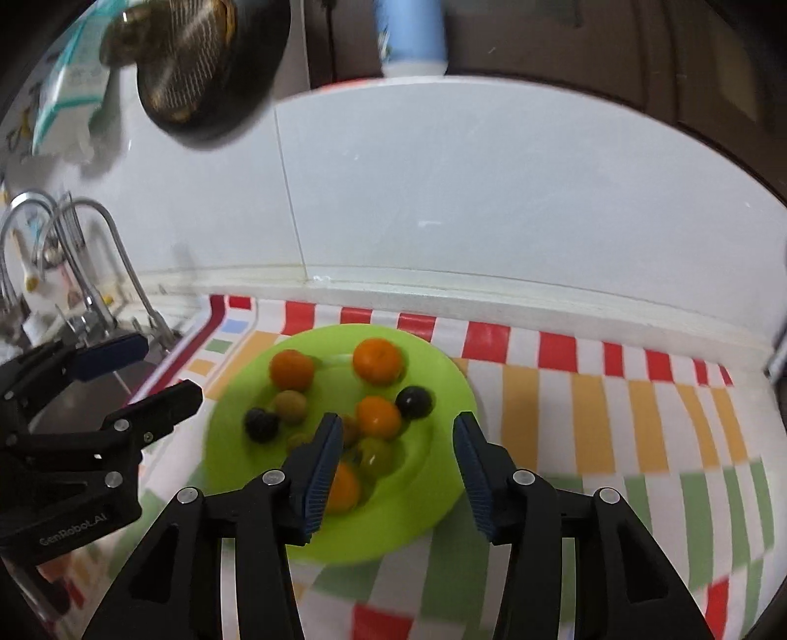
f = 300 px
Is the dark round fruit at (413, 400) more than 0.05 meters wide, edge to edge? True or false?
false
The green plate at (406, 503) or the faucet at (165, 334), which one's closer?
the green plate
